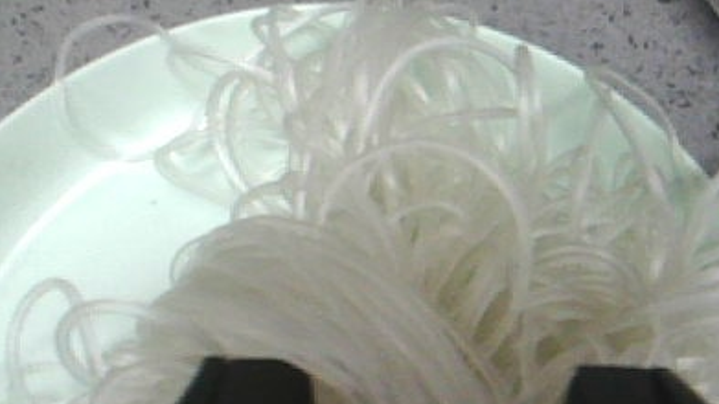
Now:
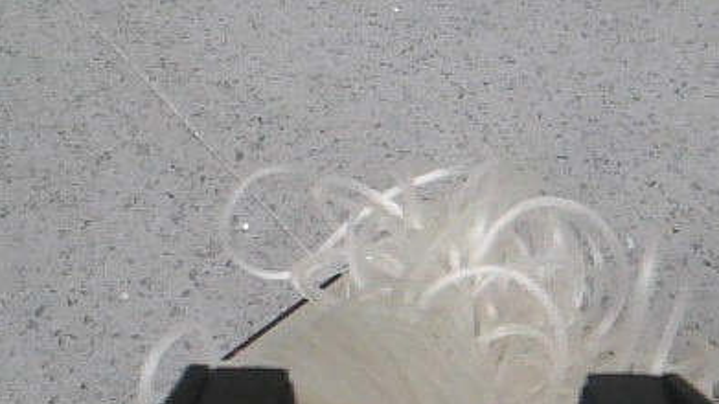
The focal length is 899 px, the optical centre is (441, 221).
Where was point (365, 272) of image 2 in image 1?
moved
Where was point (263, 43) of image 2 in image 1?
out of view
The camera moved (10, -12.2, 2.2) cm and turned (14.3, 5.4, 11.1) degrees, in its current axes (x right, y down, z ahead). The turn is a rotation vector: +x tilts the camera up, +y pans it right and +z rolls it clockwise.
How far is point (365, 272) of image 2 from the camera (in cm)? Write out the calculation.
Match in image 1: it moved, so can't triangulate
Depth ≈ 16.0 cm
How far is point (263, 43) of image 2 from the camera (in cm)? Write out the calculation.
Match in image 1: out of view, so can't triangulate
Depth ≈ 33.7 cm
